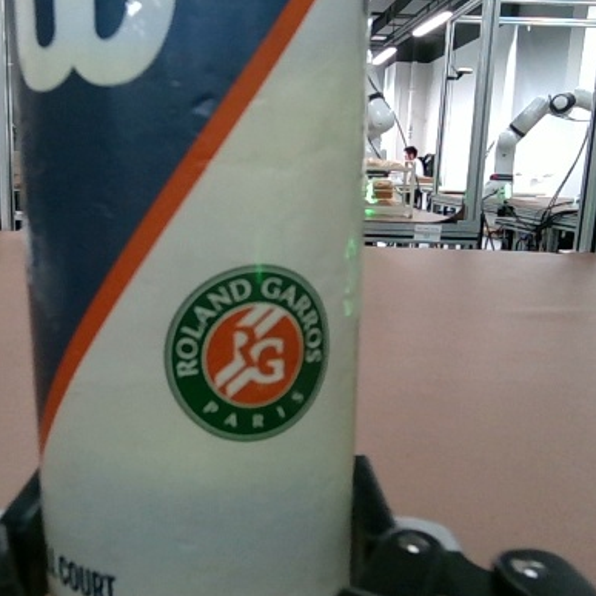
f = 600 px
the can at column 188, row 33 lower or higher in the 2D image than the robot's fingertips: higher
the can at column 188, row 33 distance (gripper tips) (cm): 12
